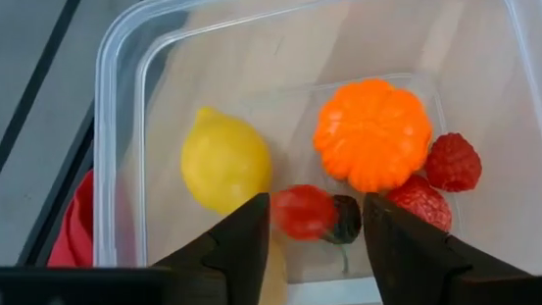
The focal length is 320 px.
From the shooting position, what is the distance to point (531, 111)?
0.145 meters

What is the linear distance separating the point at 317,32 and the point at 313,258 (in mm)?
125

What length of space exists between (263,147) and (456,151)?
87 millimetres

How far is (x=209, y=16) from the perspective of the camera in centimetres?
20.2

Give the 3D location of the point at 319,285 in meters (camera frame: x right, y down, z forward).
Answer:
(0.024, 0.066, 0.157)

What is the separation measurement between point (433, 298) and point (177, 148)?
0.534 feet

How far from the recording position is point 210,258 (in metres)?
0.062

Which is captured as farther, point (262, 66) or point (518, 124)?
point (262, 66)

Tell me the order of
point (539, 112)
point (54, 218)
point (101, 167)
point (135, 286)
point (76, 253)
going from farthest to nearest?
1. point (54, 218)
2. point (76, 253)
3. point (539, 112)
4. point (101, 167)
5. point (135, 286)

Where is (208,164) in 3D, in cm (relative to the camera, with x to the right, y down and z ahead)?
(-2.7, 0.5, 14.1)

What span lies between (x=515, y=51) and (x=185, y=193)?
7.56 inches

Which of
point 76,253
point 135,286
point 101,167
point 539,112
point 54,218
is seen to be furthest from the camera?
point 54,218

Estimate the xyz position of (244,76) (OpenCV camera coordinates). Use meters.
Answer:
(-0.015, -0.045, 0.190)

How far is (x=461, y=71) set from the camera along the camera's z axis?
6.18 inches

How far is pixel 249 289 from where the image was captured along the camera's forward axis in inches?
2.97

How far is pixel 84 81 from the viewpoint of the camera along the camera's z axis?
1016 mm

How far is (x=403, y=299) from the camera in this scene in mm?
74

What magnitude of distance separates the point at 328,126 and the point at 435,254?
3.13 inches

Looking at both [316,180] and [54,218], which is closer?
[316,180]

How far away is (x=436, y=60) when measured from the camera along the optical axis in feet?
0.529

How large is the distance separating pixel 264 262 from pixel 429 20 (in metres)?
0.154

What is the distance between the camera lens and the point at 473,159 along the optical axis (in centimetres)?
13.1
